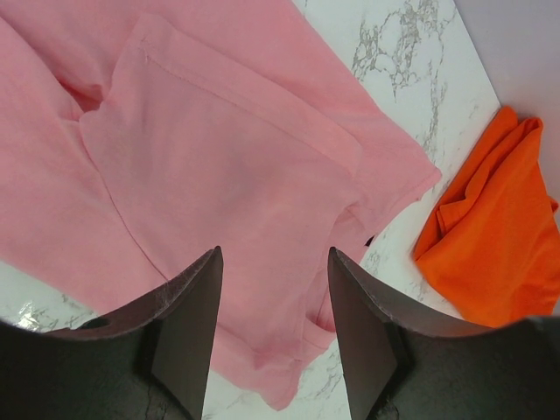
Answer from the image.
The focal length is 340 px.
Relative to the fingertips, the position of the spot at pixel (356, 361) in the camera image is lower.
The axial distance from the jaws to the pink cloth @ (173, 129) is 3.3 inches.
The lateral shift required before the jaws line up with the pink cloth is 2.3 inches to the left.
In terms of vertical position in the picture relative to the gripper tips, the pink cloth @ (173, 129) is further up.
